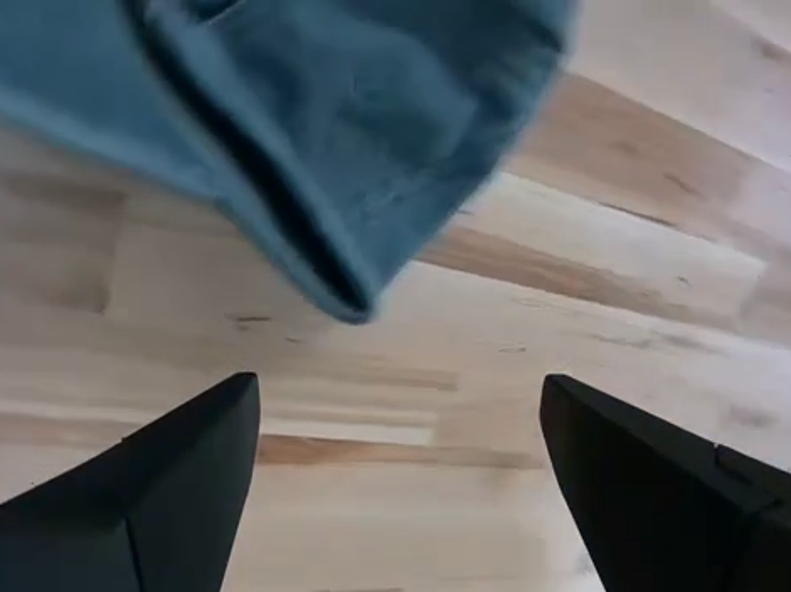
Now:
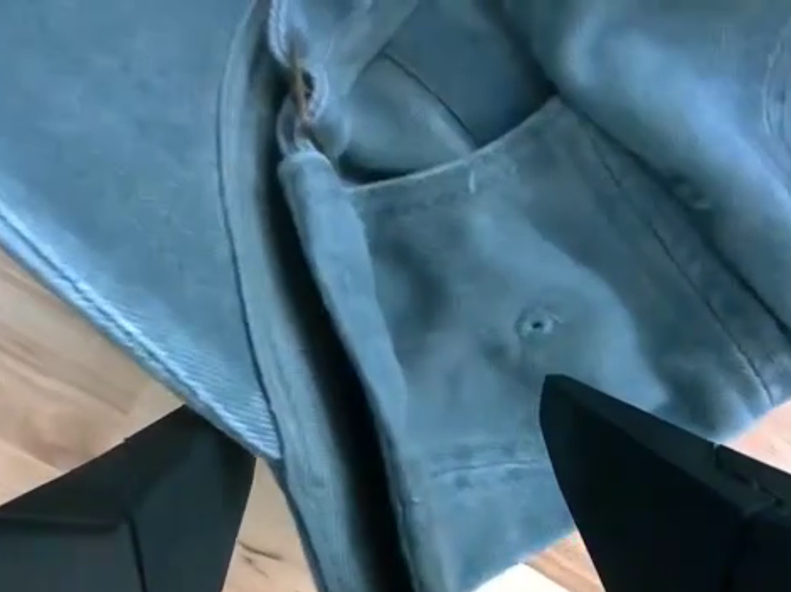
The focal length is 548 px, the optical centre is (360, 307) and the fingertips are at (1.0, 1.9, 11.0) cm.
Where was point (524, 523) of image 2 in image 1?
[409, 228]
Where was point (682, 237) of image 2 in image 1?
out of view
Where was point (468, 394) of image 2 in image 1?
[341, 153]
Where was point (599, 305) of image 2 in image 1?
[405, 59]
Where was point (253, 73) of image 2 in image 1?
out of view
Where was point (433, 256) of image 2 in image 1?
[281, 55]
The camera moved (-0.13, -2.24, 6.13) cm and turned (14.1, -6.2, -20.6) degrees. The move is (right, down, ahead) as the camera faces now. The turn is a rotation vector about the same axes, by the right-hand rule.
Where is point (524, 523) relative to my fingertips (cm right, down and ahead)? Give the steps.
In image 1: (409, 228)
Lens distortion: small
Without the rotation = (409, 228) rotated by (-14.1, 6.2, 20.6) degrees = (469, 394)
Parallax in y = 394 - 523 = -129 px
Pixels from centre = 394 - 307 = 87 px
Depth = (focal length * move down - pixels from centre * move ahead) / parallax = (548 * (-2.24) - 87 * 6.13) / (-129) = (-1227.52 - 533.31) / (-129) = -1760.83 / (-129) = 13.6 cm
Right of the camera = (x - centre x) * depth / focal length = (524 - 360) * 13.6 / 548 = 4.1 cm
Down from the camera = (y - centre y) * depth / focal length = (523 - 307) * 13.6 / 548 = 5.4 cm
From the fingertips = (right, down, depth) - fingertips = (4.1, 5.4, 13.6) - (1.0, 1.9, 11.0) = (3.1, 3.5, 2.6) cm
Would closing now pinch that exact spot? no
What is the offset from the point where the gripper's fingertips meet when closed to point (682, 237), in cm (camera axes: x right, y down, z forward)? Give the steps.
In image 1: out of view, so can't triangulate
Estimated depth ≈ 11.9 cm
Right of the camera = (x - centre x) * depth / focal length = (682 - 360) * 11.9 / 548 = 7.0 cm
Down from the camera = (y - centre y) * depth / focal length = (237 - 307) * 11.9 / 548 = -1.5 cm
From the fingertips = (right, down, depth) - fingertips = (7.0, -1.5, 11.9) - (1.0, 1.9, 11.0) = (6.0, -3.4, 0.9) cm
Would closing now pinch that exact spot? no
